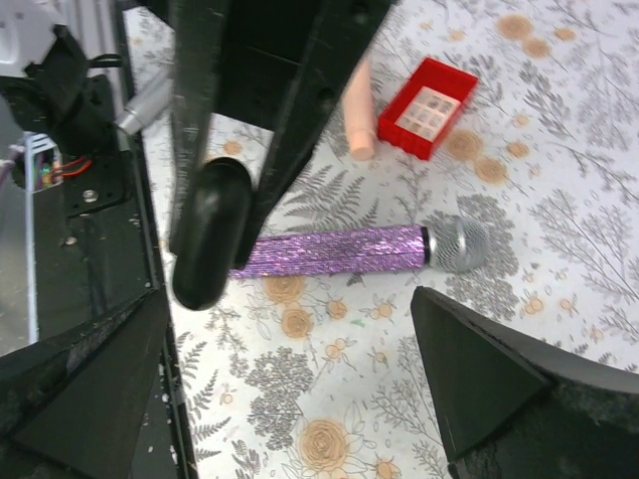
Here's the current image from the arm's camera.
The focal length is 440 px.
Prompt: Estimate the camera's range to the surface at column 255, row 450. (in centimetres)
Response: It's roughly 36.1 cm from the lens.

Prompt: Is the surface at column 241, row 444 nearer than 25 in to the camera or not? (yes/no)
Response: yes

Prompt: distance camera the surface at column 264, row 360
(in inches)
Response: Estimated at 15.4 in.

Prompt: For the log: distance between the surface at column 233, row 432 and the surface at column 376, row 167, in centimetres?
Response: Close to 29.3 cm.

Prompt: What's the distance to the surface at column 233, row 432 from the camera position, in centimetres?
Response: About 36.8 cm.

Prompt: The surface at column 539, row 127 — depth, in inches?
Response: Its depth is about 18.6 in.

